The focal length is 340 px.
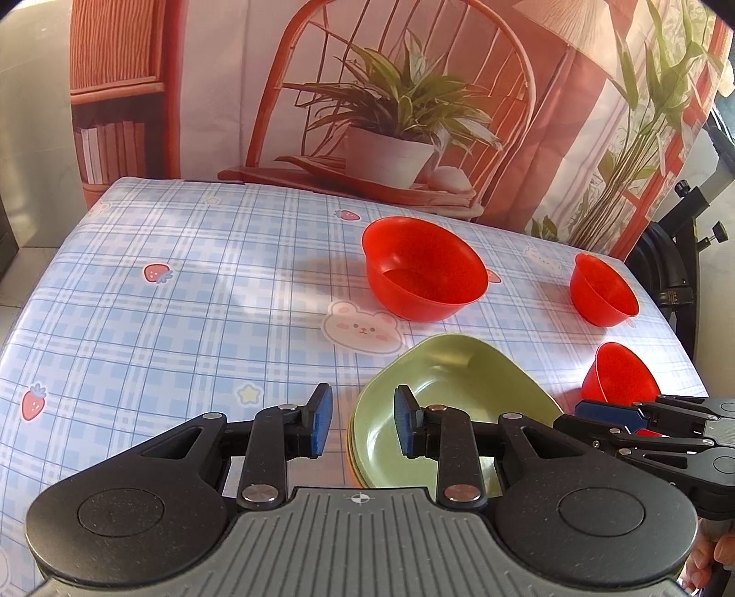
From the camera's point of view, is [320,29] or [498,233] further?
[498,233]

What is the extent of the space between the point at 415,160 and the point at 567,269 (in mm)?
298

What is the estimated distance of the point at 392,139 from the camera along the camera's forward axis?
1.553ft

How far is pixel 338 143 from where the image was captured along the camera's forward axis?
1.557 feet

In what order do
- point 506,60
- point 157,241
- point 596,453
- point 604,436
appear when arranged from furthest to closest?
point 506,60, point 157,241, point 604,436, point 596,453

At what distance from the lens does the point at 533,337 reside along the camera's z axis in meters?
0.336

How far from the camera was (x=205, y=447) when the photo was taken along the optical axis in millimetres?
74

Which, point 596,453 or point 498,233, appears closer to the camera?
point 596,453

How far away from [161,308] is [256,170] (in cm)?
32.6

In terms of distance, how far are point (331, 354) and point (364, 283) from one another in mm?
91

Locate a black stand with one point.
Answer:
[680, 257]

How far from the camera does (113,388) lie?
0.633ft

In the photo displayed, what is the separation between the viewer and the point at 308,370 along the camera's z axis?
0.249 metres

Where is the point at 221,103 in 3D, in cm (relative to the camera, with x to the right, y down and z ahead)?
(-19.6, -29.3, 39.5)

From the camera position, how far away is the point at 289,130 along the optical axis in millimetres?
447

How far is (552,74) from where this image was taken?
1.276 ft

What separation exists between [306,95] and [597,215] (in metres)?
0.653

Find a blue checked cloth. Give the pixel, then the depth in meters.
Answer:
[161,322], 0.241 meters

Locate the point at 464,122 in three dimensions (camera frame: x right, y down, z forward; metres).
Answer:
(0.164, -0.294, 0.464)
